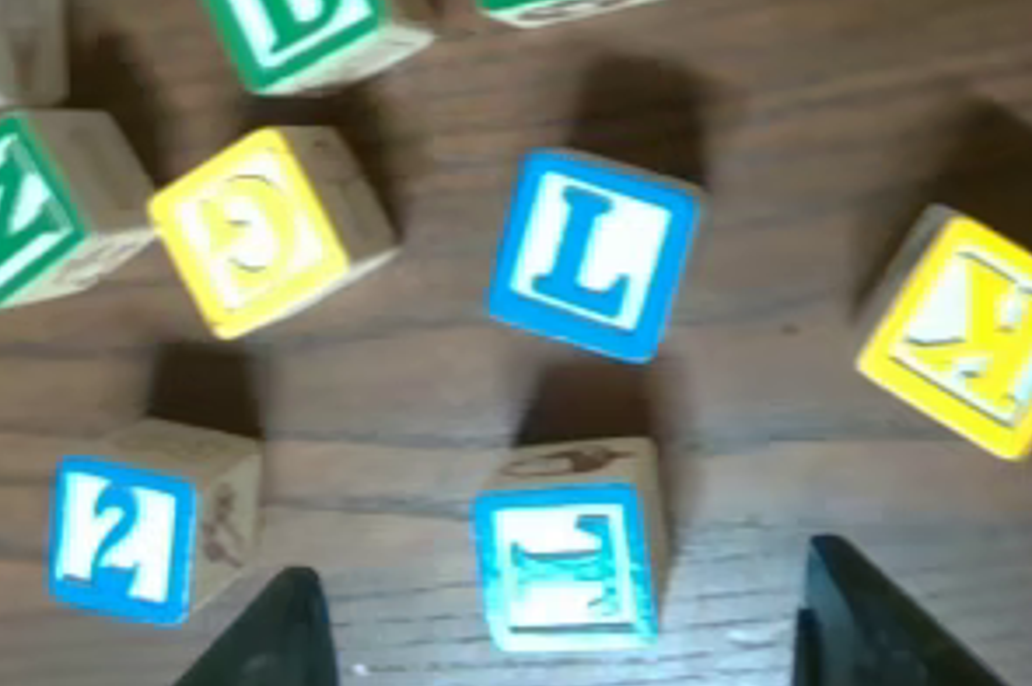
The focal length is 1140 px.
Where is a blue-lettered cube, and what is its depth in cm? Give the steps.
Pixel: (603, 222)
Edge pixels: (504, 228), (679, 278)
Apparent size = sqrt((679 - 504)^2 + (278 - 228)^2) = 182 px
Real size ≈ 3.1 cm
Distance = focal length * real size / apparent size = 1140 * 3.1 / 182 = 19.4 cm
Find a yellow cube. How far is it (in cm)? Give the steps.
Pixel: (271, 222)
Edge pixels: (181, 268), (362, 178)
Apparent size = sqrt((362 - 181)^2 + (268 - 178)^2) = 202 px
Real size ≈ 3.8 cm
Distance = focal length * real size / apparent size = 1140 * 3.8 / 202 = 21.4 cm
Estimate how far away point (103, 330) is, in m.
0.249
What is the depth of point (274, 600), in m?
0.086
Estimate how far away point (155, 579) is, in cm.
21.8
